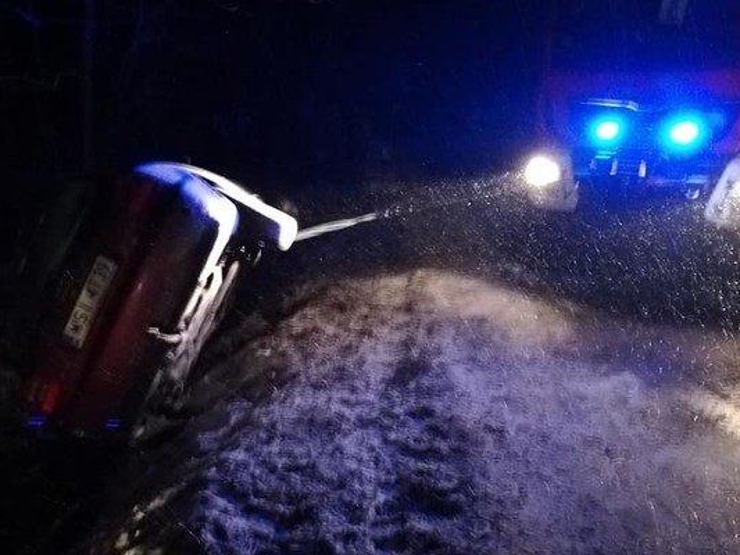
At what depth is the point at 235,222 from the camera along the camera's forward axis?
3.40m

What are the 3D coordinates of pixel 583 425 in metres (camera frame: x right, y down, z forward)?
(1.11, 0.77, 3.44)

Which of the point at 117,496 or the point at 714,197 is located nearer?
the point at 117,496

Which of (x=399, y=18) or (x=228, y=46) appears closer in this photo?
(x=228, y=46)

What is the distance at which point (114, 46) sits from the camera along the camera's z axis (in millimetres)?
6999

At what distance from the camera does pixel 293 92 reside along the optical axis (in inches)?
357

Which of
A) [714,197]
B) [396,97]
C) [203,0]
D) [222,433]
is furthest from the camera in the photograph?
[396,97]

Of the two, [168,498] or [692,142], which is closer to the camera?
[168,498]

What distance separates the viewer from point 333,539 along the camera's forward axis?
268cm

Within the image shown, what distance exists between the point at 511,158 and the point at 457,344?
5411mm

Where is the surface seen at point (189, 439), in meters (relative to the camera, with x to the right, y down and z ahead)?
(-0.97, 0.87, 3.55)

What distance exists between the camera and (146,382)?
3223 millimetres

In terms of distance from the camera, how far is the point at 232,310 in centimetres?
463

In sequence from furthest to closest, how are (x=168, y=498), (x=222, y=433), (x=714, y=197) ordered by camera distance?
(x=714, y=197) > (x=222, y=433) > (x=168, y=498)

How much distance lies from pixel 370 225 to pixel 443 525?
13.6 ft

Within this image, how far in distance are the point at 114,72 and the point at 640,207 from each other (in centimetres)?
545

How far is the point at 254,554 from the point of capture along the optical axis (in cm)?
260

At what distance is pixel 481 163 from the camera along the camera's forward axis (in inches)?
355

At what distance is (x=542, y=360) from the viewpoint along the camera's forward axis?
13.5ft

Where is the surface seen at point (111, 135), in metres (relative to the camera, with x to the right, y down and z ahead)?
(-2.79, -1.53, 7.09)

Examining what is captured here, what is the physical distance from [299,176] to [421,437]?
18.4ft

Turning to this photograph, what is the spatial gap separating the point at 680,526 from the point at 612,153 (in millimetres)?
3618

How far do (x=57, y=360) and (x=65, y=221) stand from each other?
0.70 meters
